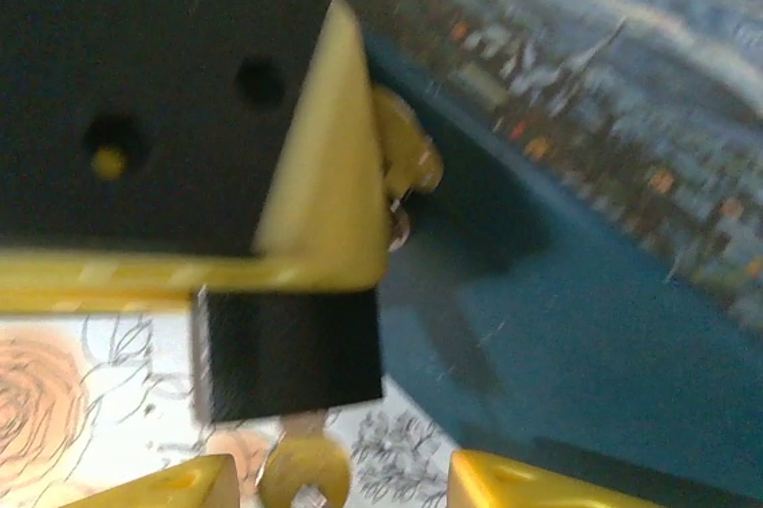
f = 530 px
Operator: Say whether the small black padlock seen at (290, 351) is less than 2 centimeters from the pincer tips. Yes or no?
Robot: no
